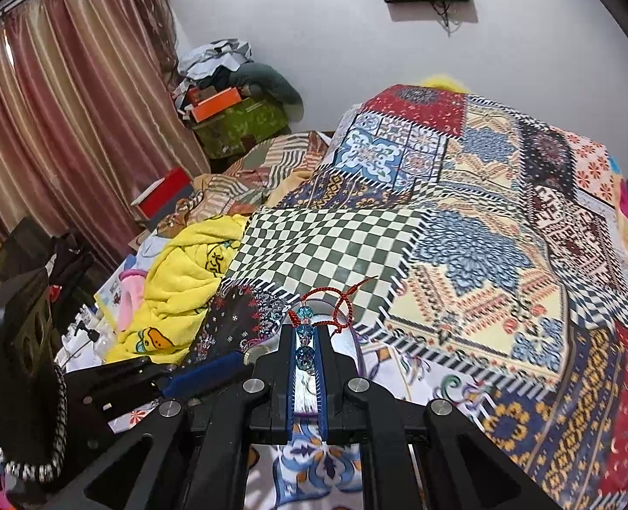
1. Along the viewing direction, how far away is the spot at column 401, row 49?
964 millimetres
2. Work out how far the spot at column 500, row 219 is from the camera's viewpoint.
286 millimetres
3. How far are the spot at column 126, row 180 and the spot at column 175, row 173 from each other?
656 millimetres
4. Which is closest to the camera between the spot at column 290, row 171 and the spot at column 271, row 93?
the spot at column 290, row 171
5. Judging by depth only, is the spot at column 175, row 173 nearer to the viewer than the spot at column 126, row 180?
yes
6. Where along the depth axis is the spot at column 305, row 55, counting from the camera?
1224 millimetres
